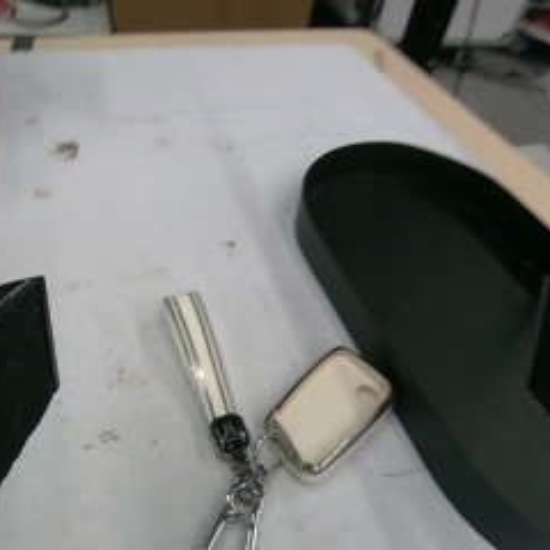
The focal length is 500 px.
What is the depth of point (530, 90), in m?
2.256
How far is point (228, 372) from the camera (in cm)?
25.9
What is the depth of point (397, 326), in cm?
29.1
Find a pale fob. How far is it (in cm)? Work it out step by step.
Location: (335, 404)
Edges: (298, 384), (357, 443)
Size in pixels = √((357 - 298)² + (443 - 384)²) = 83 px
True size ≈ 3.7 cm
Distance = focal length · true size / size in pixels = 500 · 3.7 / 83 = 22.3 cm
